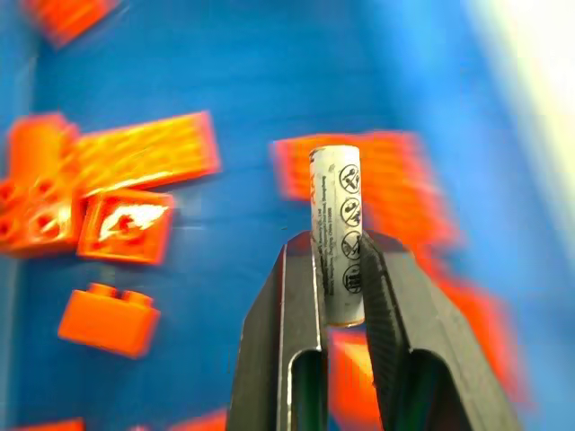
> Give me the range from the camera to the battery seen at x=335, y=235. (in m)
0.093 m
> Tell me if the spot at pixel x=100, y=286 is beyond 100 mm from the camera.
Yep
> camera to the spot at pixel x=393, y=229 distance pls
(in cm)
15.1 cm
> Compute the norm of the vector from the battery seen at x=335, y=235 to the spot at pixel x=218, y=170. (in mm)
87 mm
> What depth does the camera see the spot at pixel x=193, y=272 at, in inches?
5.8 in
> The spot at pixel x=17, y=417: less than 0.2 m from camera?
Yep
